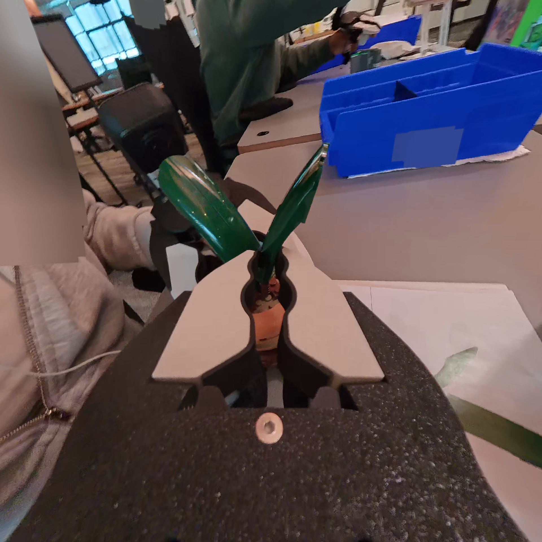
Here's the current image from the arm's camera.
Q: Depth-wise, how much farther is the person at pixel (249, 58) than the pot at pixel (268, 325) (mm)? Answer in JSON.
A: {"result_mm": 540}
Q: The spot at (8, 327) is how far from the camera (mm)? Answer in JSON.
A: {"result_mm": 182}
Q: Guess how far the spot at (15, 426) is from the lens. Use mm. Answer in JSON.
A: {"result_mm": 174}
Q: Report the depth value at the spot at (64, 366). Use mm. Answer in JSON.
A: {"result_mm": 206}
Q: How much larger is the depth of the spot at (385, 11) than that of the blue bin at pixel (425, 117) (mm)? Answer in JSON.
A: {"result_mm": 4091}
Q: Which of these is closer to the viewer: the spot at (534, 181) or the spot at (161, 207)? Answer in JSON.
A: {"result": "spot at (161, 207)"}
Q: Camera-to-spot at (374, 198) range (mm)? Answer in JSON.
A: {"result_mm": 343}
